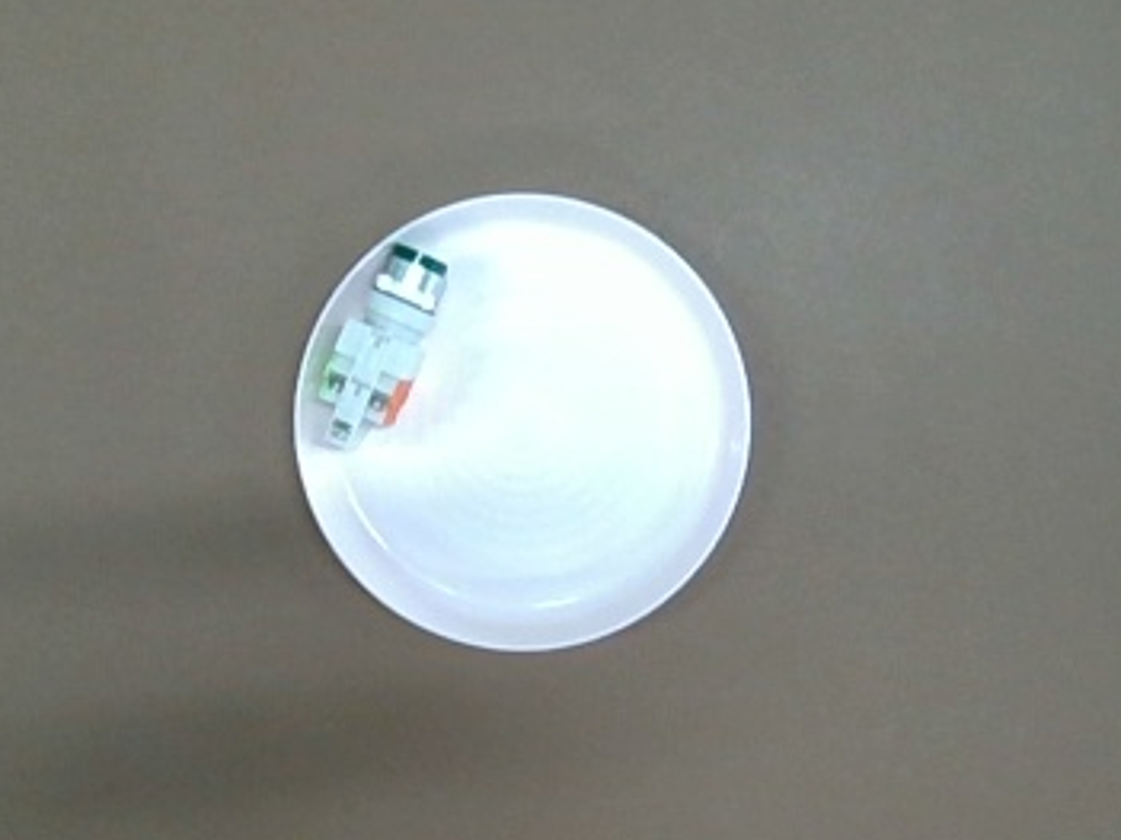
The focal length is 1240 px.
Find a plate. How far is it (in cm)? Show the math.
Pixel: (554, 480)
Edges: (295, 423), (748, 423)
Span in pixels = 748 - 295 = 453 px
Physical span ≈ 18.4 cm
Depth = focal length * physical span / span in pixels = 1240 * 18.4 / 453 = 50.4 cm
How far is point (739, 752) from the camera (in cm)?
53.5
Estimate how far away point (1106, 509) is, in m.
0.520
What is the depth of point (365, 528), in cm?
51.4
